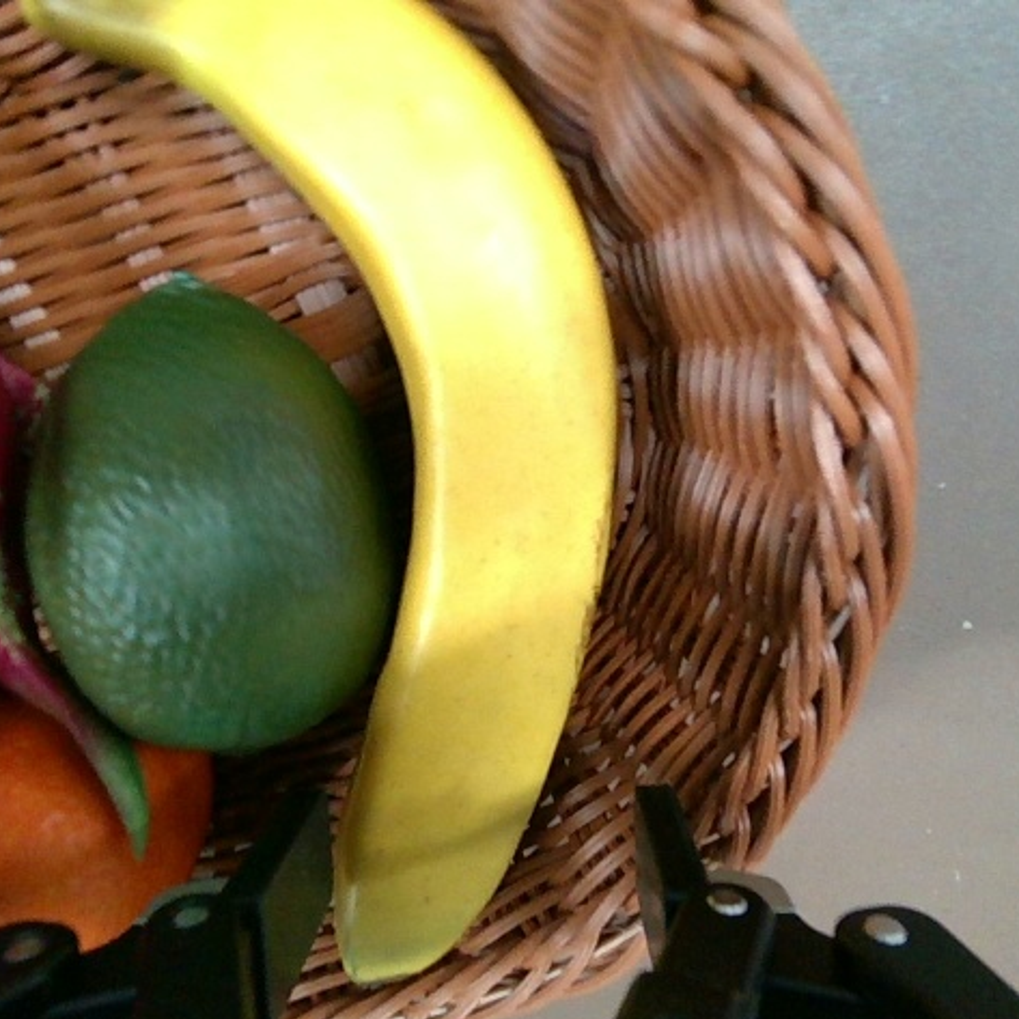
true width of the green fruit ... 5.9 centimeters
